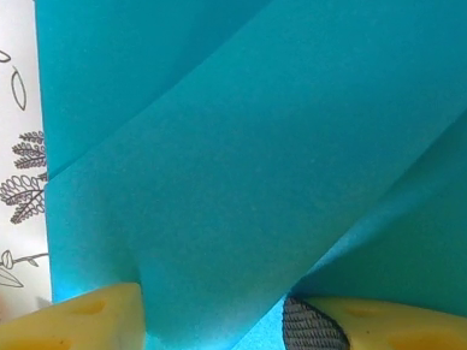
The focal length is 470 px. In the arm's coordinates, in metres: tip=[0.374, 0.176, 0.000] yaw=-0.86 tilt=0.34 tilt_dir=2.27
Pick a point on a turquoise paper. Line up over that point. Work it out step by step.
Turquoise paper: pixel (220, 177)
Where the gripper would land: (232, 301)
Gap right in the picture: about 0.001 m
Gap up in the picture: about 0.031 m
Picture right, in the arm's axes = (cos(yaw), sin(yaw)) = (cos(-0.86), sin(-0.86)) = (0.652, -0.758)
Picture up, in the arm's axes = (-sin(yaw), cos(yaw)) = (0.758, 0.652)
Move = gap right * picture right + gap up * picture up = 0.001 * (0.652, -0.758) + 0.031 * (0.758, 0.652) = (0.024, 0.019) m
Target = tip + move = (0.374, 0.176) + (0.024, 0.019) = (0.398, 0.195) m
Distance to move = sqrt(0.024^2 + 0.019^2) = 0.031 m
Lined up already (within 0.02 m)? 0.031 >= 0.02, so no
